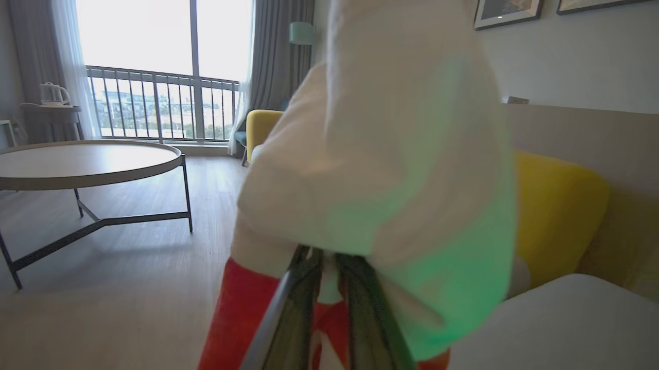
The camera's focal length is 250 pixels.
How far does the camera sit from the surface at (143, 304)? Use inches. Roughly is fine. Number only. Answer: 34
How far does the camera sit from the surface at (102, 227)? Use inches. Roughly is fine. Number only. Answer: 47
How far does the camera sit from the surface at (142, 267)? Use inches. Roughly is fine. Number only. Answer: 40
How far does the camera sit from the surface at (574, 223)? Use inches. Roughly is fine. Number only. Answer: 31
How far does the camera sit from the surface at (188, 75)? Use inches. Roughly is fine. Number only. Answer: 112
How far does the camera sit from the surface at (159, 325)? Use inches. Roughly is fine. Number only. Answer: 31
